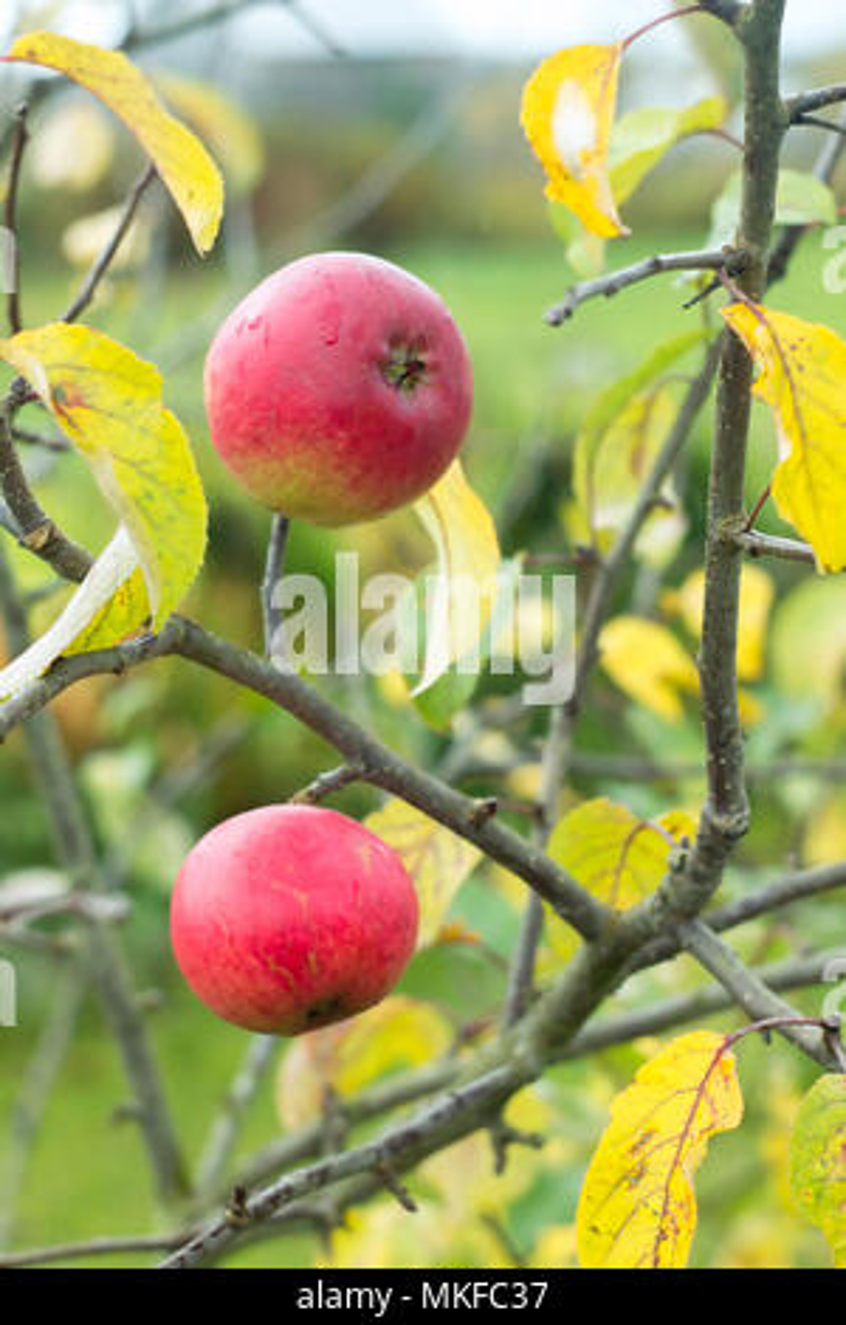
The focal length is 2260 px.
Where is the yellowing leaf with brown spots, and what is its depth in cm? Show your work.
Position in the image: (458, 573)
Edge pixels: (427, 689), (458, 460)
Apparent size = sqrt((458 - 427)^2 + (689 - 460)^2) = 231 px
Actual size: about 6.4 cm
Depth = focal length * actual size / apparent size = 2260 * 6.4 / 231 = 62.6 cm
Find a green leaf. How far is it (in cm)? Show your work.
Position in the image: (624, 438)
Edge pixels: (585, 522), (675, 336)
Apparent size = sqrt((675 - 585)^2 + (522 - 336)^2) = 207 px
Actual size: about 7.1 cm
Depth = focal length * actual size / apparent size = 2260 * 7.1 / 207 = 77.5 cm
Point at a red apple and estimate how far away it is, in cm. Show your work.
Position in the image: (339, 390)
Edge pixels: (269, 506), (407, 272)
Apparent size = sqrt((407 - 269)^2 + (506 - 272)^2) = 272 px
Actual size: about 6.9 cm
Depth = focal length * actual size / apparent size = 2260 * 6.9 / 272 = 57.3 cm
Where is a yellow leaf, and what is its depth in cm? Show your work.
Position in the image: (655, 1157)
Edge pixels: (610, 1267), (712, 1033)
Apparent size = sqrt((712 - 610)^2 + (1267 - 1033)^2) = 255 px
Actual size: about 6.3 cm
Depth = focal length * actual size / apparent size = 2260 * 6.3 / 255 = 55.8 cm
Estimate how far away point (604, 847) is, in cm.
68.4
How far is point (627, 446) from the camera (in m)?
0.784
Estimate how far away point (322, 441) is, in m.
0.568
